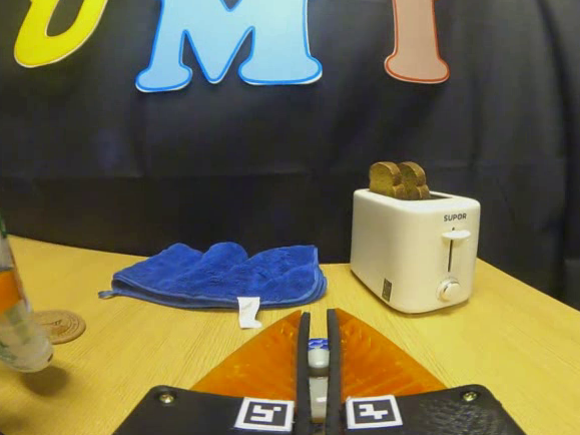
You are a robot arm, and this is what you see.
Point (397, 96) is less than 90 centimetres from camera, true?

Yes.

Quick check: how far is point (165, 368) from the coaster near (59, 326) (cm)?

16.5 centimetres.

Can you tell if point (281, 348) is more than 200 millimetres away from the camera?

No.

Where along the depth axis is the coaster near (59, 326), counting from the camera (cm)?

30.3 centimetres.

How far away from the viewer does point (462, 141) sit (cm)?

57.8 centimetres.

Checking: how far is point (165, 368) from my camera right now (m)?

0.275 metres.

